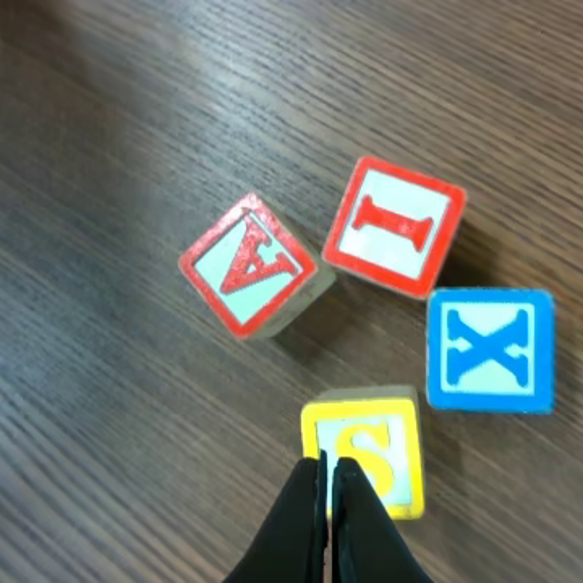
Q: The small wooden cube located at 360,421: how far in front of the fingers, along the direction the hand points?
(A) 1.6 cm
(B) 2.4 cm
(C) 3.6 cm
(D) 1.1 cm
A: (C)
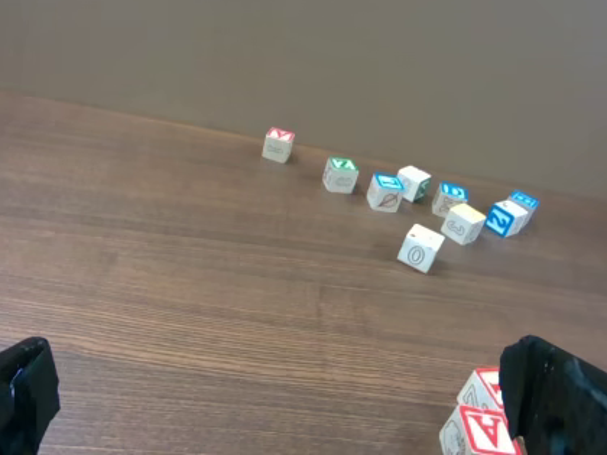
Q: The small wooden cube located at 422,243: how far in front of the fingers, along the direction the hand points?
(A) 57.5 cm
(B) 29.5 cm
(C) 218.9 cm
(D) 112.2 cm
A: (B)
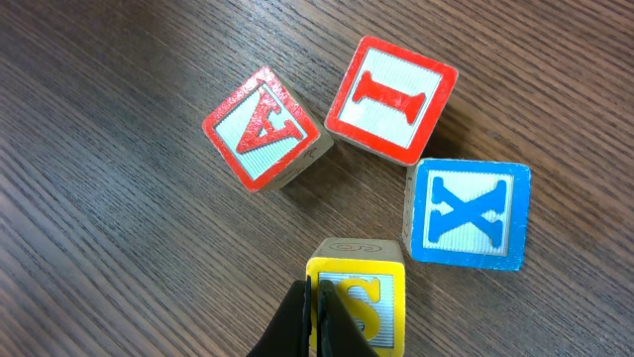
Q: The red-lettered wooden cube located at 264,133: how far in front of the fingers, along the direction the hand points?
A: 2.6 cm
